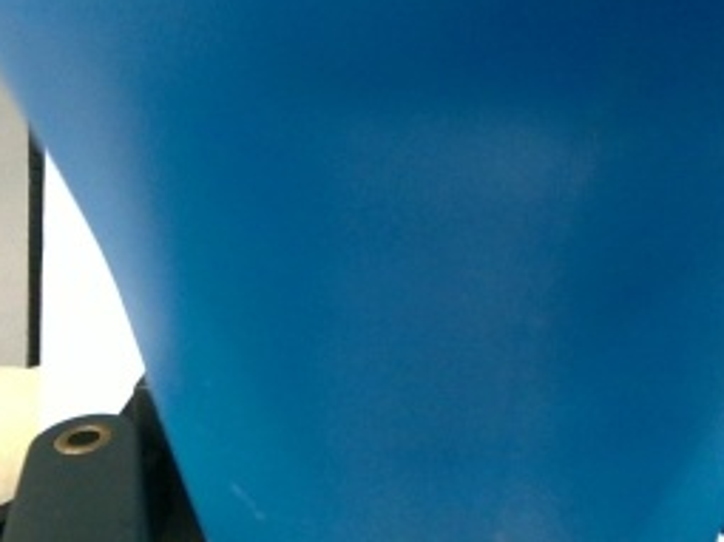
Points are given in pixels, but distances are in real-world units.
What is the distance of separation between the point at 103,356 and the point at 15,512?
0.173 meters

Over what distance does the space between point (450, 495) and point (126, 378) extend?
0.181 meters

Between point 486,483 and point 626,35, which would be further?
point 486,483

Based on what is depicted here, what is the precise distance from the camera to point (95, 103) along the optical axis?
4.5 cm

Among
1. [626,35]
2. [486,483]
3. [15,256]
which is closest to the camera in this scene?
[626,35]

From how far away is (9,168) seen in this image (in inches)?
61.70

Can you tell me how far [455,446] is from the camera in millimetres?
57

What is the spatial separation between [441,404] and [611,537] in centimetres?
2.7

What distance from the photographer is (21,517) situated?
0.202 feet

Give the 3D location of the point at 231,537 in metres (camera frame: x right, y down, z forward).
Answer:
(-0.016, 0.032, 0.073)

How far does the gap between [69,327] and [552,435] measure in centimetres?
22.4

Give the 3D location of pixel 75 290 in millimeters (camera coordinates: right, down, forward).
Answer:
(-119, 8, 254)

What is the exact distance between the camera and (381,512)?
6.3 cm

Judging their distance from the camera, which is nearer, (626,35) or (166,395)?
(626,35)

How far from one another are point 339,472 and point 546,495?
0.068ft

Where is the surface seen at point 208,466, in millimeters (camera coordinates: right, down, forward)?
(-17, 22, 67)

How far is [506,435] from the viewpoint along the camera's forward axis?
0.057m

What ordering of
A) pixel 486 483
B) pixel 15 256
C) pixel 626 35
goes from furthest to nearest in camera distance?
pixel 15 256 → pixel 486 483 → pixel 626 35

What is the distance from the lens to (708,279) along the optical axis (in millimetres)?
49

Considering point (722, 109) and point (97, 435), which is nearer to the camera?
point (722, 109)

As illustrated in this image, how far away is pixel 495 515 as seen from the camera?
0.204 ft

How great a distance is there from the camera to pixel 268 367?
0.179 ft

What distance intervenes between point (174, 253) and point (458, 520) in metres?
0.039
